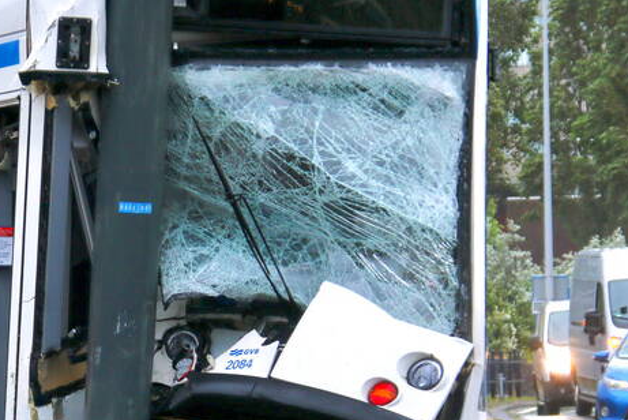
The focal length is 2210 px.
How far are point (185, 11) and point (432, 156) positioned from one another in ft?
4.16

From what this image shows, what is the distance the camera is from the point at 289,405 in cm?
910

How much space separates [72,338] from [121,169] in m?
0.78

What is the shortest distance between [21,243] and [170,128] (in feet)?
2.84

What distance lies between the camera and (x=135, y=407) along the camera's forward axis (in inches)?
375

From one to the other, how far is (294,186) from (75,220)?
97 centimetres

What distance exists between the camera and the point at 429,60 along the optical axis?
9898mm

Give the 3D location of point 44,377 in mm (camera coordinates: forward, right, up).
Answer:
(9600, -1175, -726)

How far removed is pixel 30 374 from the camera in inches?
377

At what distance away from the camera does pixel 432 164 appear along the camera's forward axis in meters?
9.81

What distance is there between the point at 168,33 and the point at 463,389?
2.00 meters

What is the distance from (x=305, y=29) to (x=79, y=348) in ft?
5.70

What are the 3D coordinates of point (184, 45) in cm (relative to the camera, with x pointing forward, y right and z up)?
(997, -58, 74)

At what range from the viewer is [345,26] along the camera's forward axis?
993 cm

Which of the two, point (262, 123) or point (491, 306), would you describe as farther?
point (491, 306)

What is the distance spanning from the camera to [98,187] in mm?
9560

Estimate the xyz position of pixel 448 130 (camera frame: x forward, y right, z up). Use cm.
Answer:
(986, 60, 35)

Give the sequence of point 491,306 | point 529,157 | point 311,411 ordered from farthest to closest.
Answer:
point 529,157, point 491,306, point 311,411

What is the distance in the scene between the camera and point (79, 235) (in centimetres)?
967

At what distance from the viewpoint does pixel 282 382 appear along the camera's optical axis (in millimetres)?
9142

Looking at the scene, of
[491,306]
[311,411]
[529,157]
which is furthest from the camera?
[529,157]

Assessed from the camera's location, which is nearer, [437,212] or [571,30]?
[437,212]

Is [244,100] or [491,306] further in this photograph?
[491,306]
